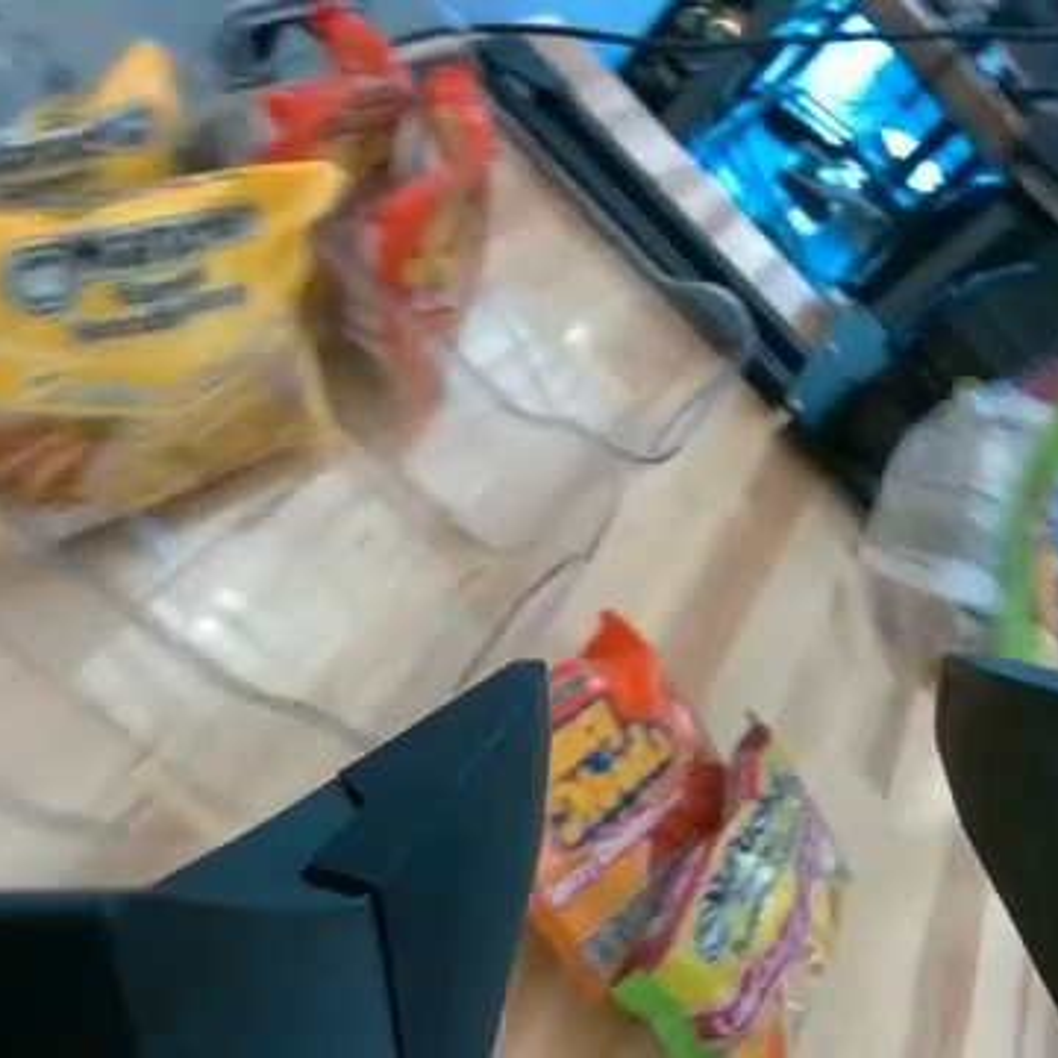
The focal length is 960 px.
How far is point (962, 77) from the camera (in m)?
1.760
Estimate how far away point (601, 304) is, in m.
0.632
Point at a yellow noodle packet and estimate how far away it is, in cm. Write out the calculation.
Position in the image: (101, 348)
Opposite edges: (91, 211), (114, 516)
Span in pixels = √((114 - 91)² + (516 - 211)²) = 306 px
True span ≈ 10.2 cm
Distance = focal length × true span / span in pixels = 960 × 10.2 / 306 = 32.0 cm
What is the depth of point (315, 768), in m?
0.358
